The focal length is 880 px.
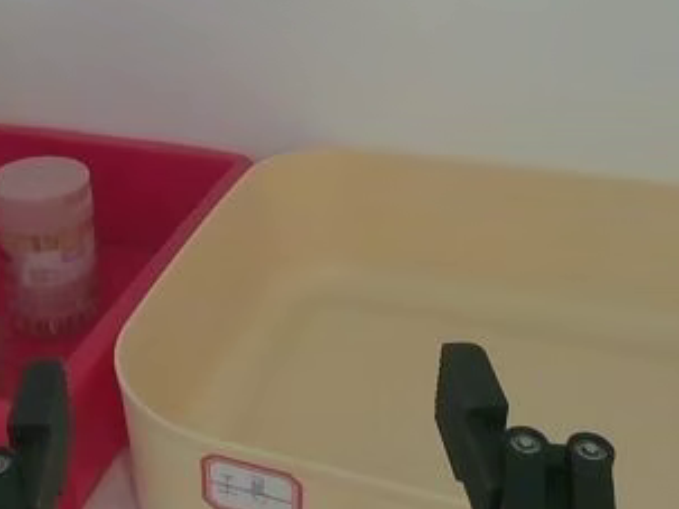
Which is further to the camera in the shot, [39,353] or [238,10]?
[238,10]

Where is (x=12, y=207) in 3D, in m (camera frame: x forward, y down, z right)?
(0.393, -0.021, -0.151)

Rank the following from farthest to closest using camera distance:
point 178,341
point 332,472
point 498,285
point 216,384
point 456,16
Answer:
1. point 498,285
2. point 456,16
3. point 216,384
4. point 178,341
5. point 332,472

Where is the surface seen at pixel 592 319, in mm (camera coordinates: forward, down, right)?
(468, 32, 126)

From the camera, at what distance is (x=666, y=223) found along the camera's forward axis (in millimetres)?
452

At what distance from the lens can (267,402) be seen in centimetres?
40.1

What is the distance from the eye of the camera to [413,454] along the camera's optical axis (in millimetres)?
379

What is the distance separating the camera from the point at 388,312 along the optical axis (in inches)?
18.44

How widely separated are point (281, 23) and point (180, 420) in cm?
21.5

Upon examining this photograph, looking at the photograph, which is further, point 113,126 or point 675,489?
point 113,126

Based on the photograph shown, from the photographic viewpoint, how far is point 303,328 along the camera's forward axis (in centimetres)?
45.2

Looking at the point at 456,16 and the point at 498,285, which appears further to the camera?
the point at 498,285

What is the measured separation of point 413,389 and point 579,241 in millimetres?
122

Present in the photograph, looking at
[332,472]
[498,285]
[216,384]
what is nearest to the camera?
[332,472]

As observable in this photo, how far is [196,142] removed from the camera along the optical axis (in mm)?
502

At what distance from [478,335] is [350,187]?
0.101m

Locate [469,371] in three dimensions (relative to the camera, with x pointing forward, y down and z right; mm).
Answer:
(170, 21, 24)

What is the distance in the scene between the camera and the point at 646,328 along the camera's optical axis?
0.461m

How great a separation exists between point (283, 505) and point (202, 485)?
2.6cm

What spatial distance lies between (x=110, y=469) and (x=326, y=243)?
18.7cm

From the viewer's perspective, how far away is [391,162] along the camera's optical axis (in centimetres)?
47.1

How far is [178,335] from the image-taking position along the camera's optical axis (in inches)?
14.08

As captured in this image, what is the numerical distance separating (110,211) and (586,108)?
26.3 cm
